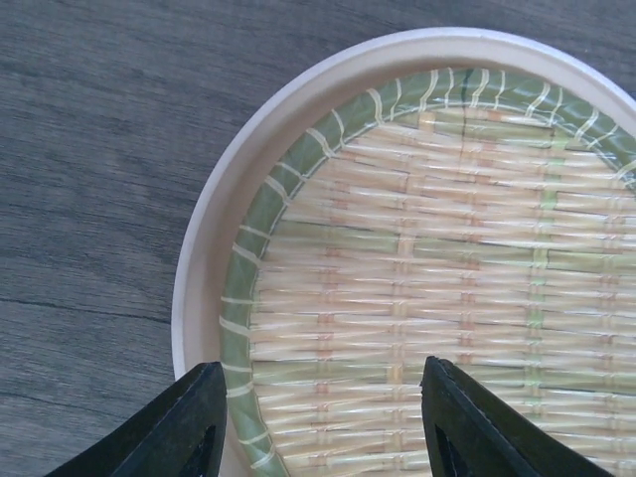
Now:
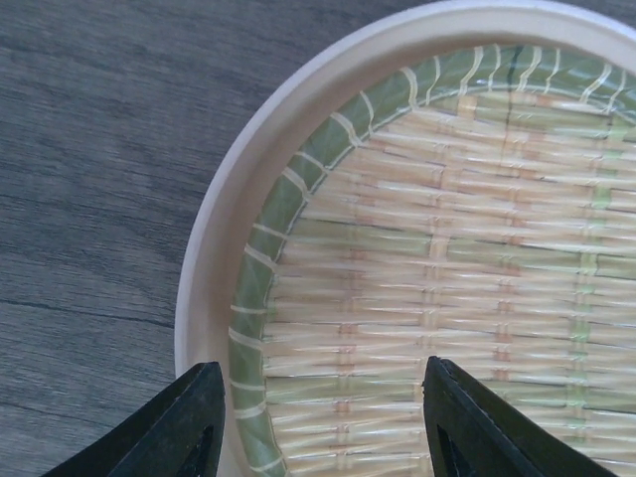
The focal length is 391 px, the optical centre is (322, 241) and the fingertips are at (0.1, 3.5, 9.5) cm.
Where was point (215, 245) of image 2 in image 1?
[206, 245]
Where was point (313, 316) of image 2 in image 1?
[294, 307]
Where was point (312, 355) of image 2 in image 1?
[294, 342]
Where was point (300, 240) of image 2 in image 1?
[282, 240]
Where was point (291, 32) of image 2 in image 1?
[274, 56]
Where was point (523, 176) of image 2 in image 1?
[479, 181]
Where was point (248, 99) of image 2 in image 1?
[236, 116]
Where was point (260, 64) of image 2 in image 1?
[247, 84]
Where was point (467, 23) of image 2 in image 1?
[425, 49]
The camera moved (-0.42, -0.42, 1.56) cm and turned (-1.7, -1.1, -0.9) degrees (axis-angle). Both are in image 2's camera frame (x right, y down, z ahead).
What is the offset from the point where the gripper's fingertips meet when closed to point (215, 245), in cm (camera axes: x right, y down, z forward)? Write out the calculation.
Match in image 1: (206, 245)
Lens distortion: small, but the point shifts too little to triangulate reliably
Estimated depth ≈ 10.4 cm
Right of the camera = (x − centre x) × depth / focal length = (215 − 322) × 10.4 / 391 = -2.8 cm
Down from the camera = (y − centre y) × depth / focal length = (245 − 241) × 10.4 / 391 = 0.1 cm
From the fingertips = (right, down, depth) − fingertips = (-2.8, 0.1, 10.4) − (0.1, 3.5, 9.5) = (-2.9, -3.4, 0.9) cm
Would closing now pinch that exact spot? no
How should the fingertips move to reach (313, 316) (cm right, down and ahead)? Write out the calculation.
Match in image 1: (294, 307)
Lens distortion: small
With the camera's turn undone = (294, 307) rotated by (1.7, 1.1, 0.9) degrees = (301, 295)
Parallax in y = 295 − 316 = -21 px
Pixels from centre = 295 − 241 = 54 px
Depth = (focal length × move down − pixels from centre × move ahead) / parallax = (391 × (-0.42) − 54 × 1.56) / (-21) = (-164.22 − 84.24) / (-21) = -248.46 / (-21) = 11.8 cm
Right of the camera = (x − centre x) × depth / focal length = (313 − 322) × 11.8 / 391 = -0.3 cm
Down from the camera = (y − centre y) × depth / focal length = (316 − 241) × 11.8 / 391 = 2.3 cm
From the fingertips = (right, down, depth) − fingertips = (-0.3, 2.3, 11.8) − (0.1, 3.5, 9.5) = (-0.4, -1.2, 2.3) cm
Would closing now pinch that exact spot? no
